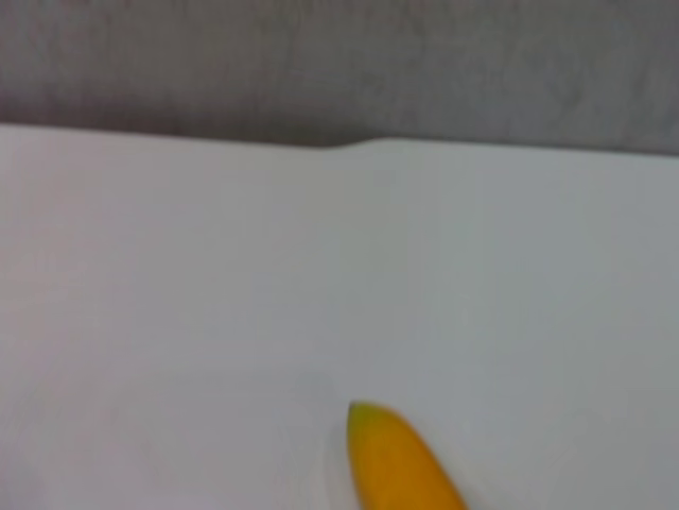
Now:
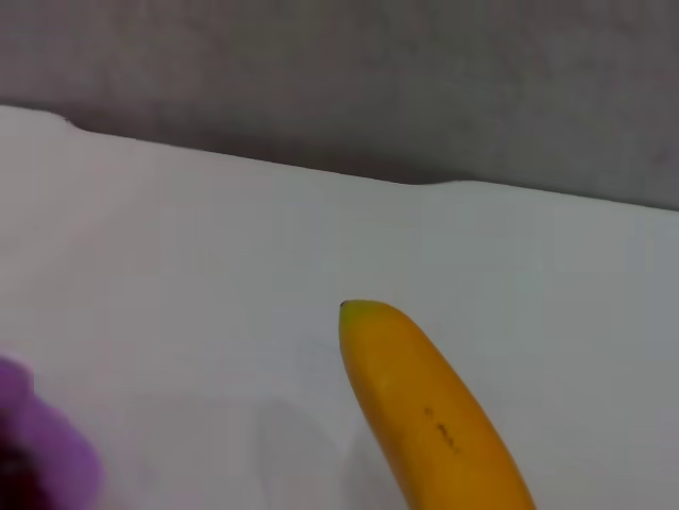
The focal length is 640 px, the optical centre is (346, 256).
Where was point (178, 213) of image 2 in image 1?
[71, 199]
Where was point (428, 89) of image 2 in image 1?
[325, 44]
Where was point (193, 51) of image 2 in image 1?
[73, 23]
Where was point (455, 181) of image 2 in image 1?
[366, 138]
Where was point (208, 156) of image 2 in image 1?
[103, 135]
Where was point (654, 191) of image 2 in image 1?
[563, 132]
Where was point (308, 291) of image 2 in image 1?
[213, 270]
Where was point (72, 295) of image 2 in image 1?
out of view
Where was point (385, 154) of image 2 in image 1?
[292, 117]
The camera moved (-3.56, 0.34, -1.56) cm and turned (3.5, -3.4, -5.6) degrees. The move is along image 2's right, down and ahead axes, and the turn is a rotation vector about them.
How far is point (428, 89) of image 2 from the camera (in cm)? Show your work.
Match in image 1: (325, 44)
Lens distortion: small
Corrected for the turn = (325, 44) rotated by (-3.5, 3.4, 5.6) degrees = (382, 87)
Shift in x = 382 − 428 = -46 px
Pixels from centre = 382 − 346 = 36 px
Depth = (focal length × move right − pixels from centre × move ahead) / shift = (640 × (-3.56) − 36 × (-1.56)) / (-46) = (-2278.4 − (-56.16)) / (-46) = -2222.24 / (-46) = 48.3 cm
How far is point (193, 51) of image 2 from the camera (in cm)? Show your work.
Match in image 1: (73, 23)
Lens distortion: small
Corrected for the turn = (73, 23) rotated by (-3.5, 3.4, 5.6) degrees = (143, 48)
Shift in x = 143 − 193 = -50 px
Pixels from centre = 143 − 346 = -203 px
Depth = (focal length × move right − pixels from centre × move ahead) / shift = (640 × (-3.56) − (-203) × (-1.56)) / (-50) = (-2278.4 − 316.68) / (-50) = -2595.08 / (-50) = 51.9 cm
